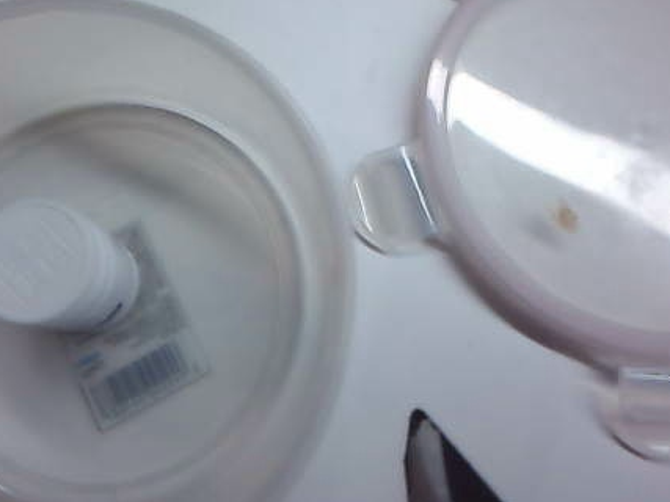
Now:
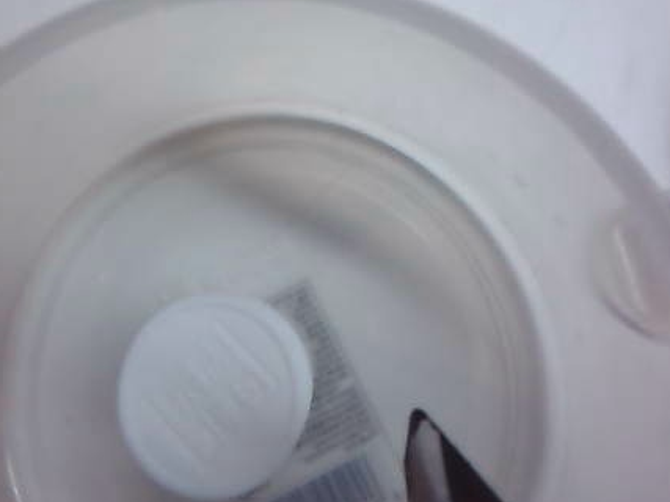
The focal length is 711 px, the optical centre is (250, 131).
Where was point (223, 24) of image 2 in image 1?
[85, 36]
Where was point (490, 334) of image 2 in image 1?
[267, 254]
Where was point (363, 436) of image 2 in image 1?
[174, 328]
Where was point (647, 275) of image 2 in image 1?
[376, 210]
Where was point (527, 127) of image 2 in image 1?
[300, 109]
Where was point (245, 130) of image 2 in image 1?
[98, 114]
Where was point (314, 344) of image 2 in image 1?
[142, 265]
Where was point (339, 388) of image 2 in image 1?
[158, 295]
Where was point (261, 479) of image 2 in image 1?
[62, 310]
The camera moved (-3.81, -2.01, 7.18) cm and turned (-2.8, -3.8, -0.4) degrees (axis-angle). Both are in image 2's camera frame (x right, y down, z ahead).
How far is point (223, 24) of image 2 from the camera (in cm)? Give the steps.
Match in image 1: (85, 36)
Lens distortion: small
Corrected for the turn = (85, 36) rotated by (2.8, 3.8, 0.4) degrees = (134, 1)
Disparity in x = 134 − 223 = -89 px
Pixels from centre = 134 − 250 = -116 px
Depth = (focal length × move right − pixels from centre × move ahead) / disparity = (711 × (-3.81) − (-116) × 7.18) / (-89) = (-2708.91 − (-832.88)) / (-89) = -1876.03 / (-89) = 21.1 cm
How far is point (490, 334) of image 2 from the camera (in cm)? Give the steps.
Match in image 1: (267, 254)
Lens distortion: small
Corrected for the turn = (267, 254) rotated by (2.8, 3.8, 0.4) degrees = (313, 219)
Disparity in x = 313 − 490 = -177 px
Pixels from centre = 313 − 250 = 63 px
Depth = (focal length × move right − pixels from centre × move ahead) / disparity = (711 × (-3.81) − 63 × 7.18) / (-177) = (-2708.91 − 452.34) / (-177) = -3161.25 / (-177) = 17.9 cm
